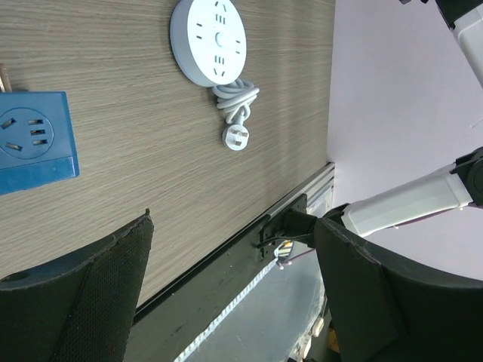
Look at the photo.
Question: If a finger tracing straight across the picture must touch the plug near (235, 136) before the blue cube socket, does it start from the right or left?
Answer: right

Question: In the picture, is moving to the blue cube socket from the centre a move away from or towards the right edge?
Answer: away from

Question: With only the camera's flash as light, would the blue cube socket receive more flash light than the plug?
Answer: yes

